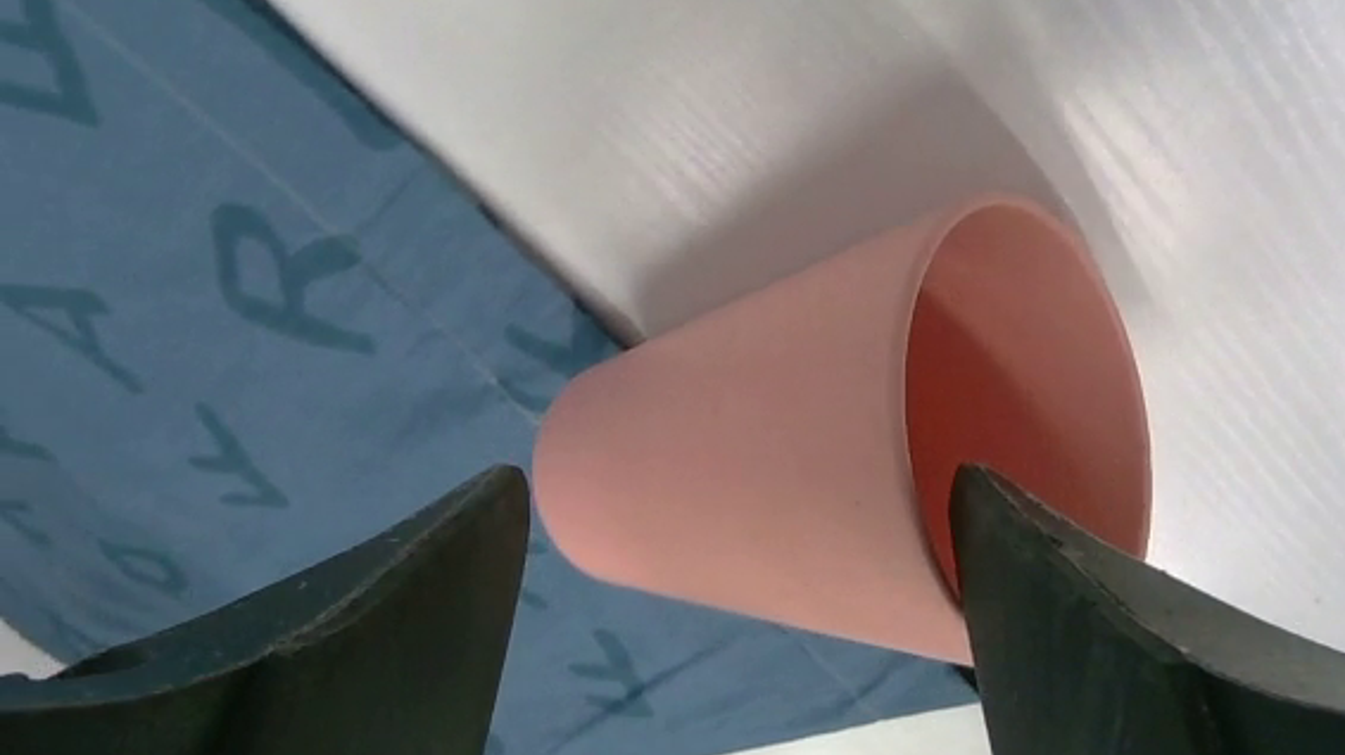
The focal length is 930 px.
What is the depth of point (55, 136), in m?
0.29
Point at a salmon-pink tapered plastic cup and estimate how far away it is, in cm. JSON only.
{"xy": [756, 464], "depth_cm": 15.1}
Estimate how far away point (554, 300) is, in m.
0.26
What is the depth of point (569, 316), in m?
0.27
